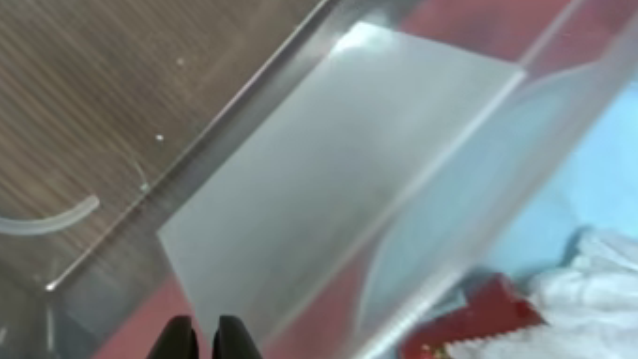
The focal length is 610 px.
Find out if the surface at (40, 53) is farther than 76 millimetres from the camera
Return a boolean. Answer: true
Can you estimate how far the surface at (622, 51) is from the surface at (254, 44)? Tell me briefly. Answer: Estimated: 103 millimetres.
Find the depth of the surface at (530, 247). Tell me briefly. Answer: About 245 millimetres.
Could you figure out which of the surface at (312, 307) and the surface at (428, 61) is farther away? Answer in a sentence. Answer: The more distant is the surface at (428, 61).
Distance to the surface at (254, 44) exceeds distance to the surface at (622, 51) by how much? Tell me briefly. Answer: 73 millimetres.
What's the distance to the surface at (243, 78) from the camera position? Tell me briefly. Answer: Somewhere near 186 millimetres.
